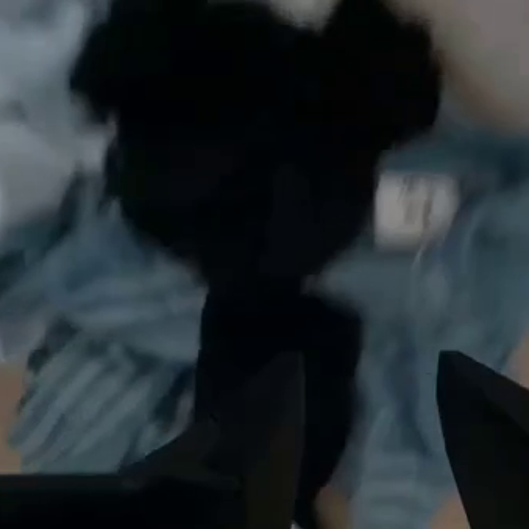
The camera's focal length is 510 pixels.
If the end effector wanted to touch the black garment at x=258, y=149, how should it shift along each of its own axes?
left by 43 millimetres, up by 31 millimetres, forward by 155 millimetres
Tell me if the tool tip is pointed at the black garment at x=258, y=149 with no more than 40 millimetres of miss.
no
